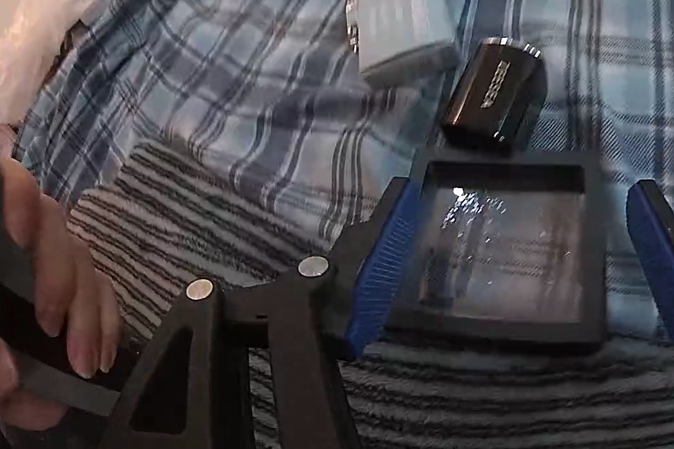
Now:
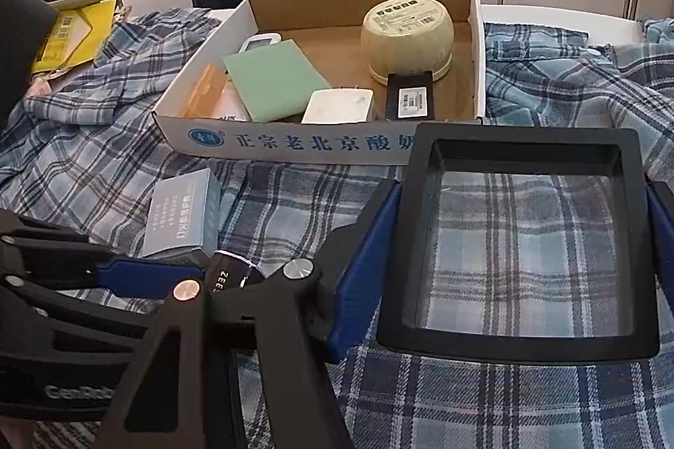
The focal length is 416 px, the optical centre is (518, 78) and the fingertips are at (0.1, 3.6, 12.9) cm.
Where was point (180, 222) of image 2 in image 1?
[414, 19]
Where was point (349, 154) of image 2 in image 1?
out of view
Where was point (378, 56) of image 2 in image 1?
out of view
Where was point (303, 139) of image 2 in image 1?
out of view
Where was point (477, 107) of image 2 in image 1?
out of view
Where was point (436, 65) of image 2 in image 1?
out of view
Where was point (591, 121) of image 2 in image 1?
out of view
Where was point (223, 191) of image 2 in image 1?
out of view
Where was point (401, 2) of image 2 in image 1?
out of view
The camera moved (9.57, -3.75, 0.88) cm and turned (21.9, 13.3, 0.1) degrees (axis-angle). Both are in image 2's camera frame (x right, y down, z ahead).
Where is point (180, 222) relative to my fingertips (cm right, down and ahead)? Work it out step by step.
Same point in image 1: (414, 19)
Lens distortion: too large to triangulate
Depth by eye ≈ 16.2 cm
Right of the camera ≈ -18.7 cm
Down from the camera ≈ 8.0 cm
From the fingertips = (right, down, depth) - fingertips = (-18.7, 8.0, 16.2) - (0.1, 3.6, 12.9) = (-18.8, 4.4, 3.3) cm
Between the fingers? no
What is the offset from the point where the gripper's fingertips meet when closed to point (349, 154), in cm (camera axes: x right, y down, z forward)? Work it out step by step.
Same point in image 1: out of view, so can't triangulate
Depth by eye ≈ 23.7 cm
Right of the camera ≈ -10.3 cm
Down from the camera ≈ 4.6 cm
From the fingertips = (right, down, depth) - fingertips = (-10.3, 4.6, 23.7) - (0.1, 3.6, 12.9) = (-10.4, 1.0, 10.8) cm
Between the fingers? no
